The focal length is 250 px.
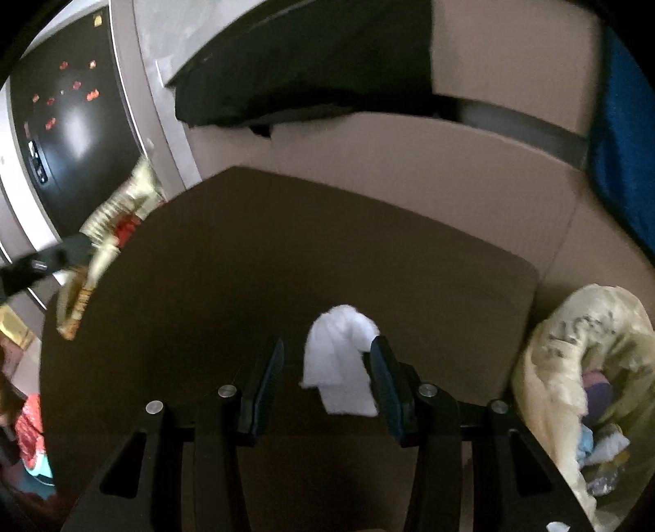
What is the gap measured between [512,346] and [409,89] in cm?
23.4

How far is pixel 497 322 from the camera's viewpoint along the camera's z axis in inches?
6.32

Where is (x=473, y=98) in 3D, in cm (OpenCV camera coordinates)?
(12.6, -15.3, 14.8)

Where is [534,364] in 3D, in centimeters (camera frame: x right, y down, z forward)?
(14.5, 6.1, 12.3)

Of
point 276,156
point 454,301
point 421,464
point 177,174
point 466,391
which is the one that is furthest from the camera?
point 177,174

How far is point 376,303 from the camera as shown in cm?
19.1

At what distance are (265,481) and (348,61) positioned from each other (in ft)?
1.146

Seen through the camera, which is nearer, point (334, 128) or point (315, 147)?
point (334, 128)

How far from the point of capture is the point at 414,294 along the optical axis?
193mm

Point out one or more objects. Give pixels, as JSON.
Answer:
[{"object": "pale bag", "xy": [573, 368]}]

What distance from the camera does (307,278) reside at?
0.222m

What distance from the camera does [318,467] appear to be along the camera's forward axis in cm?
11.3

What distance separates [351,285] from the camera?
208 mm

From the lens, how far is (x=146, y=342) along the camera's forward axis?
0.616 feet

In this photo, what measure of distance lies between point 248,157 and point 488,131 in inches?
17.45

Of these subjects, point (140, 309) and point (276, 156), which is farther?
point (276, 156)

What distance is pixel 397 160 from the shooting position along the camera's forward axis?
0.822ft

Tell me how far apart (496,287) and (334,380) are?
157 millimetres
